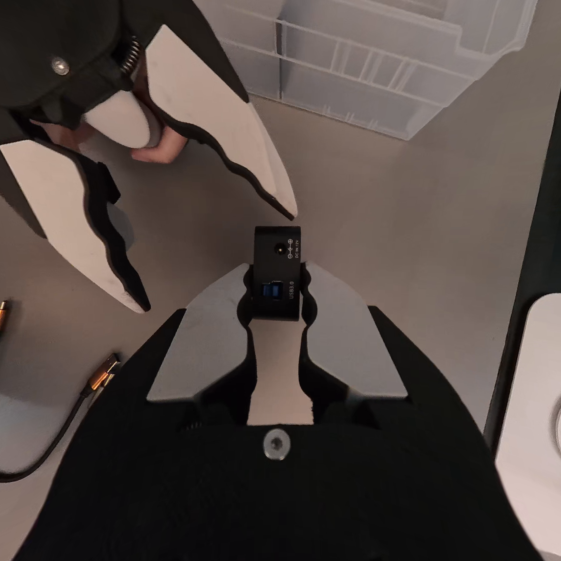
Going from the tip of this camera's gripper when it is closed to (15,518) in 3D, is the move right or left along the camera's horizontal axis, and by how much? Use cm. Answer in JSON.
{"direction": "left", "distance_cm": 23.4}

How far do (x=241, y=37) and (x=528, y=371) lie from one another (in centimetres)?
37.3

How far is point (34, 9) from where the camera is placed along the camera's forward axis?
8.6 cm

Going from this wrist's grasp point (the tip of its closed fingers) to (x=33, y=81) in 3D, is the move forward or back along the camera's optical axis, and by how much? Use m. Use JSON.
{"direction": "back", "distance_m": 0.053}

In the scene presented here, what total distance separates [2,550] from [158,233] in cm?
31.1

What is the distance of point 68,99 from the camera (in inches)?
4.02

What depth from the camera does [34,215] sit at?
109 mm

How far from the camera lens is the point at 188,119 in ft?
0.34

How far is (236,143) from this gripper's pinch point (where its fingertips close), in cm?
6.9

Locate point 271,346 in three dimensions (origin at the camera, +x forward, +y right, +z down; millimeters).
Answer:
(221, -9, 62)

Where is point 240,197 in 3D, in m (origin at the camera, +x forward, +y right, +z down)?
(0.229, -0.039, -0.081)

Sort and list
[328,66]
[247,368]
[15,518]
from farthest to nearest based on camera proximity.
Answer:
[15,518] > [328,66] > [247,368]

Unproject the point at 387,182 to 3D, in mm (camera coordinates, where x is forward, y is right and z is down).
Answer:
(231, 105, -96)

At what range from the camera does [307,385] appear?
74 mm

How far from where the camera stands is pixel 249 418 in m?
0.22

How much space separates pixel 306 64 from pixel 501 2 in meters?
0.13

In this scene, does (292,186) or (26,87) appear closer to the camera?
(26,87)

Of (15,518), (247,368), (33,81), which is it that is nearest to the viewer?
(247,368)

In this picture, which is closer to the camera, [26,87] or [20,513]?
[26,87]

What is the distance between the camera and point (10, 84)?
92mm

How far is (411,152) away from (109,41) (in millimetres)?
244

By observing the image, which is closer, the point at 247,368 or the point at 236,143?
the point at 247,368

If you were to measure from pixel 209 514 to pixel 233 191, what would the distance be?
0.753 ft

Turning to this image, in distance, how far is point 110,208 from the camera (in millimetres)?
145

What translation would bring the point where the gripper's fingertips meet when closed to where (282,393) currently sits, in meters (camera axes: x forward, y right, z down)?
(0.074, 0.003, 0.112)

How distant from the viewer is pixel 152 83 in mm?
99

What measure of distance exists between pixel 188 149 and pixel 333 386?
0.25 meters
